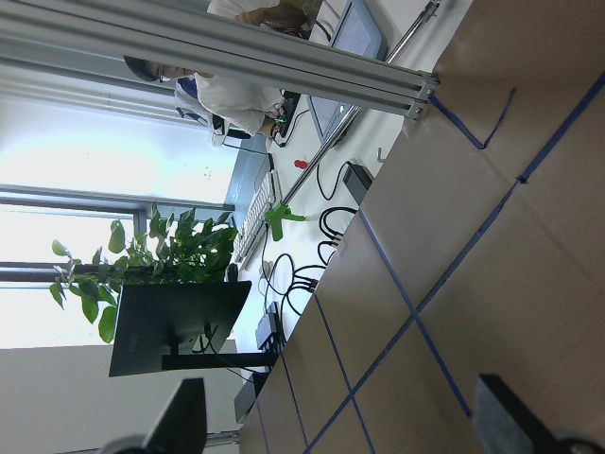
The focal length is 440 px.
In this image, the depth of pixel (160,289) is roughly 105.1cm.
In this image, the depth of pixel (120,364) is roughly 125.7cm.
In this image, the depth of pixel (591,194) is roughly 43.0cm.
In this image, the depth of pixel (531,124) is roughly 49.5cm.
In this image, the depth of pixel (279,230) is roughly 119.9cm.
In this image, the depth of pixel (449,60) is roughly 62.0cm.
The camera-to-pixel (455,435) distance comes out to 56.9cm.
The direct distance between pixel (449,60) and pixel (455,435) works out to 50.9cm.
